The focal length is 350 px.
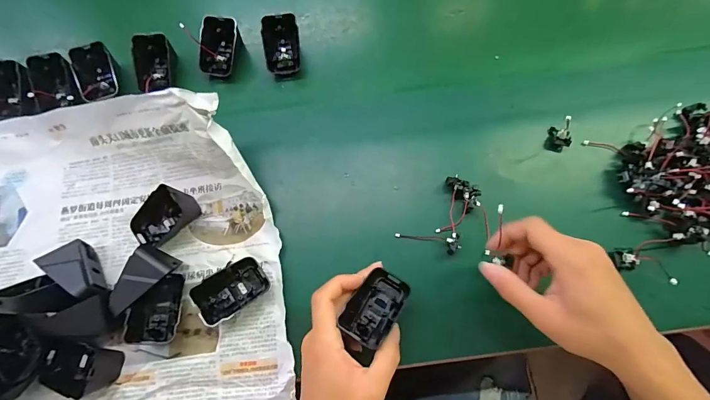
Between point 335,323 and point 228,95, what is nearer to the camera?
point 335,323

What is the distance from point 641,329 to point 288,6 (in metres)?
0.832

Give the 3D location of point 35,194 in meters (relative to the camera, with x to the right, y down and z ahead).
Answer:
(-0.372, -0.006, 0.412)

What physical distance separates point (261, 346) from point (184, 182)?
0.201 metres

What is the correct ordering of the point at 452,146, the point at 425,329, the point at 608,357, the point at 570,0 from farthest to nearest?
the point at 570,0 > the point at 452,146 > the point at 425,329 > the point at 608,357

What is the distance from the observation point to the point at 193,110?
0.336m

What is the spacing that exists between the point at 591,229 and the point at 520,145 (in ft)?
0.398

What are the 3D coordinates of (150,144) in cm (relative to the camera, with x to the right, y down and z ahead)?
(-22.3, -6.0, 38.5)

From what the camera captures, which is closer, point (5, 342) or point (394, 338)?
point (394, 338)

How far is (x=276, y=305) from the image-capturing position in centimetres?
36.5

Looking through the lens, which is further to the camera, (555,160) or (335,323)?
(555,160)

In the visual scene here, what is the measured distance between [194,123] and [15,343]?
0.281 meters

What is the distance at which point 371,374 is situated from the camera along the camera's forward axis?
28.7 cm

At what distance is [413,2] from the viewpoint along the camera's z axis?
2.952ft

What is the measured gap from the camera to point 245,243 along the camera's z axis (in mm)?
384

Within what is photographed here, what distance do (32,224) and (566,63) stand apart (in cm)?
104.5

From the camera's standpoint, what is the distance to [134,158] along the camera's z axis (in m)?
0.406

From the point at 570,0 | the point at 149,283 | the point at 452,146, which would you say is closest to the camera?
the point at 149,283

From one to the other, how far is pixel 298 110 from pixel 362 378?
12.10 inches

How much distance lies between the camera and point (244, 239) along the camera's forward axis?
38.5cm

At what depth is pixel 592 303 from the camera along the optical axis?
10.14 inches

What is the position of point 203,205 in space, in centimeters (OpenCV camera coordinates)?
(-17.0, 0.6, 39.7)

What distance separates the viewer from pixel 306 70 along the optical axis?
1.509 feet
